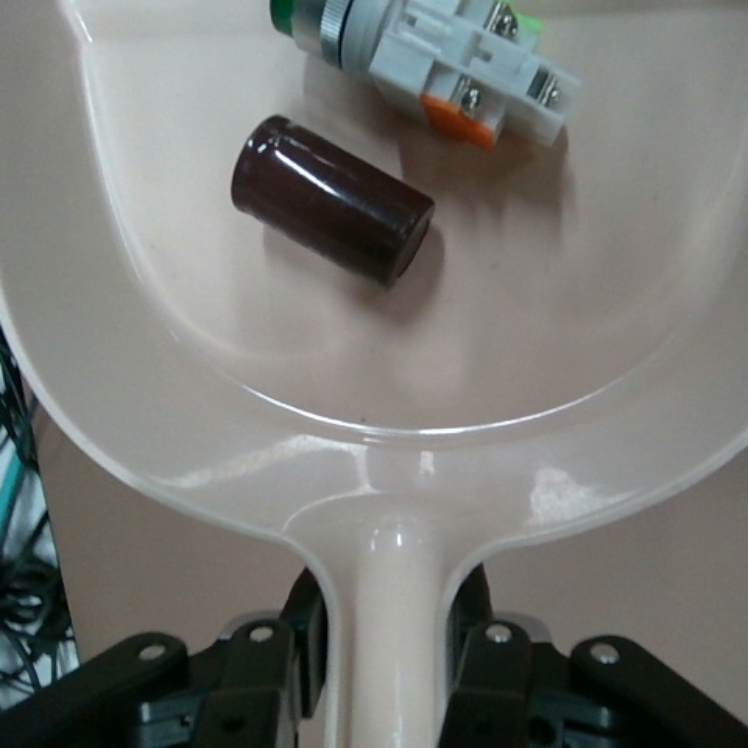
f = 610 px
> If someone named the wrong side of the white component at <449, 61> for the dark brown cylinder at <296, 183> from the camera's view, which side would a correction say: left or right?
Left
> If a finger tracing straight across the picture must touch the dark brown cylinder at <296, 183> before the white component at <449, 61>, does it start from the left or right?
Left
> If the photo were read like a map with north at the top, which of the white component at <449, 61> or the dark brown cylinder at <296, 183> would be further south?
The dark brown cylinder
